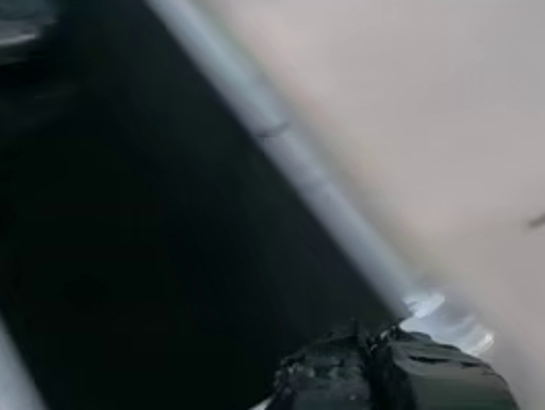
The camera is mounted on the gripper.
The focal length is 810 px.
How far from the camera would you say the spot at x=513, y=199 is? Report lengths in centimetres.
11.3cm
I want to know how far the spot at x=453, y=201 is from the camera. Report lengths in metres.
0.114m
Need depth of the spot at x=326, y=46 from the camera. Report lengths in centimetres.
13.2cm
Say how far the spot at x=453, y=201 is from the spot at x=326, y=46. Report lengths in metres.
0.035m
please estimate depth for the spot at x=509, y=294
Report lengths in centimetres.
10.6cm
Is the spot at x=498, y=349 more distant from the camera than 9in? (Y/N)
N
